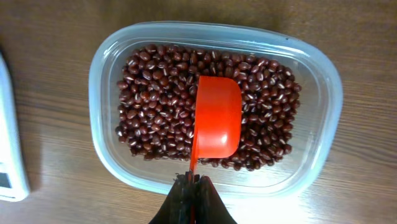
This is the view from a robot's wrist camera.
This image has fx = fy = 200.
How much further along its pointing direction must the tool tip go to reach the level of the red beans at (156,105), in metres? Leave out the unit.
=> 0.068
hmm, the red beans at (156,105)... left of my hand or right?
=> left
